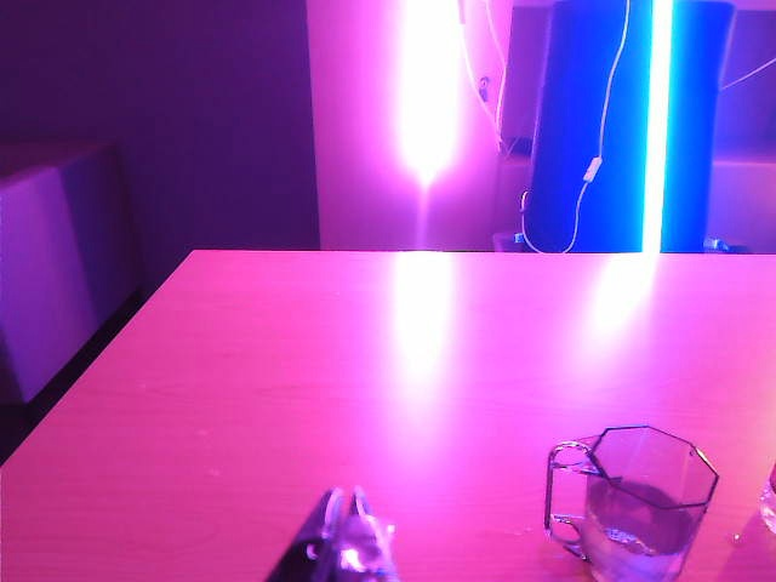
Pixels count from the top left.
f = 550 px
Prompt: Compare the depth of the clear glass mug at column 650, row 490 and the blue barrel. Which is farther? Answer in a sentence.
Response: From the camera's viewpoint, the farther of the clear glass mug at column 650, row 490 and the blue barrel is the blue barrel.

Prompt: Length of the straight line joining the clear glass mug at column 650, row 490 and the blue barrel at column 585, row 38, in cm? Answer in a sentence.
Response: The 3D distance between the clear glass mug at column 650, row 490 and the blue barrel at column 585, row 38 comes to 114.8 cm.

